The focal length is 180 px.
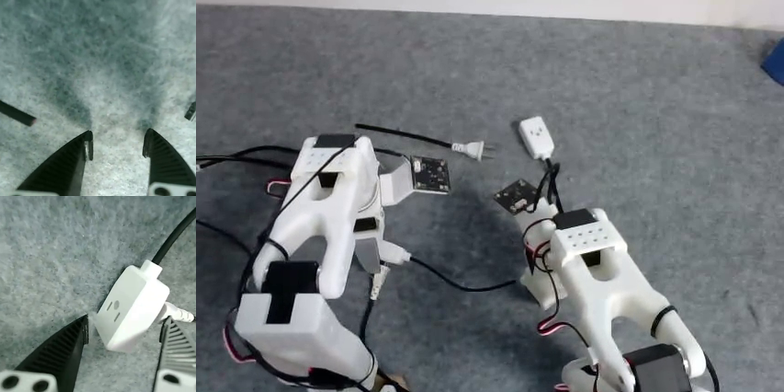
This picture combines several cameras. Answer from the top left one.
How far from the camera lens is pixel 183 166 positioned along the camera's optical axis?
84 millimetres

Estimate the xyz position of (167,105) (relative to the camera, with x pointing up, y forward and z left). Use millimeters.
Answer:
(-5, 109, -42)

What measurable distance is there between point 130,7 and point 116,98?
4.9 cm

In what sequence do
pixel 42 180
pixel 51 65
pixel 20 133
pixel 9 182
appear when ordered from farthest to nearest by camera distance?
pixel 9 182, pixel 20 133, pixel 51 65, pixel 42 180

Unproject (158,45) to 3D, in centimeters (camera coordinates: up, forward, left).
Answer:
(2.7, 9.3, -3.1)

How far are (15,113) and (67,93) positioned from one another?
0.124 ft

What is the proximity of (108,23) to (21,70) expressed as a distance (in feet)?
0.18

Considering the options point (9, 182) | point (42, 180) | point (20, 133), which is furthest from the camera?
point (9, 182)

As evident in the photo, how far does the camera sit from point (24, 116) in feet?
0.40

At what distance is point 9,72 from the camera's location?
10.9cm

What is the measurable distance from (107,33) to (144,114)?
0.05m

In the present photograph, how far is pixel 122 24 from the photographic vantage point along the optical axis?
3.55 inches

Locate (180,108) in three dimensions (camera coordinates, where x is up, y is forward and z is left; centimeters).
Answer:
(-0.7, 10.9, -5.1)

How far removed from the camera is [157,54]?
0.10m

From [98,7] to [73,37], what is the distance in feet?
0.06

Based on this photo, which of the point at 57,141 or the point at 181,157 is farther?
the point at 57,141

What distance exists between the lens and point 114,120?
11.8 cm

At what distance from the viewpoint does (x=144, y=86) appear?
105mm

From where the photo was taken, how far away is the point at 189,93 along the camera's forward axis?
0.10 metres

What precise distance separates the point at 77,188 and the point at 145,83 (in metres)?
0.07

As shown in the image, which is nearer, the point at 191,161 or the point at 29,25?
the point at 29,25

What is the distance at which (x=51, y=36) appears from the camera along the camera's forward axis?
0.10 meters
